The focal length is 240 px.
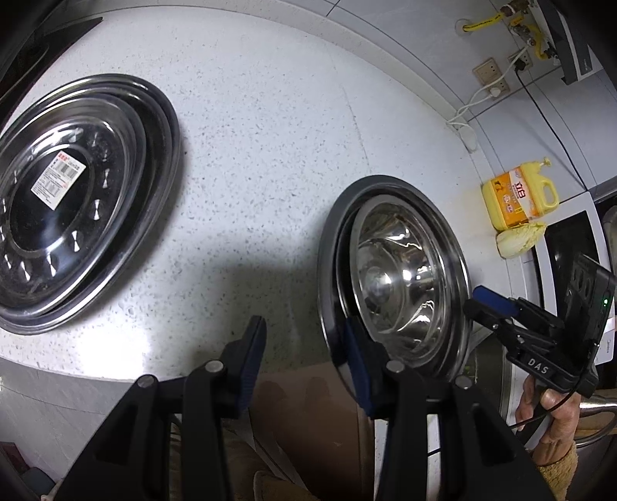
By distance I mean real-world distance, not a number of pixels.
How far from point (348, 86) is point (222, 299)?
12.00 inches

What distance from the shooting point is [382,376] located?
2.86 inches

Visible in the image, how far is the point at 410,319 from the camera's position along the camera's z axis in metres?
0.173

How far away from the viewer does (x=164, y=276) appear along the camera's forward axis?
11.1 cm

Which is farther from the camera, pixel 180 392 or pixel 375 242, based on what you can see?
pixel 375 242

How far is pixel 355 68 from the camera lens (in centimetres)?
30.0

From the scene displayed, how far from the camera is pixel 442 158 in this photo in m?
0.353

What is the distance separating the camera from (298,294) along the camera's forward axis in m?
0.148

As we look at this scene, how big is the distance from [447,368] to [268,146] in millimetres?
224

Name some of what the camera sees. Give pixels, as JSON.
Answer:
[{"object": "yellow detergent jug", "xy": [517, 200]}]

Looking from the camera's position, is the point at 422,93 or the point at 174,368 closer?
the point at 174,368

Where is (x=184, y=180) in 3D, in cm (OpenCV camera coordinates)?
(-7.5, -4.9, 12.8)

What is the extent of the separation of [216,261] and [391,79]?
52.5 cm

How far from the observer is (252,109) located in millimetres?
165

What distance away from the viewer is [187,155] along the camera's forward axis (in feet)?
0.432

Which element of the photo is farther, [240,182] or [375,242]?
[375,242]

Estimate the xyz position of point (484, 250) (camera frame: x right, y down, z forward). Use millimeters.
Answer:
(339, -15, 353)

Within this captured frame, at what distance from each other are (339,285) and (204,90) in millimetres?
186
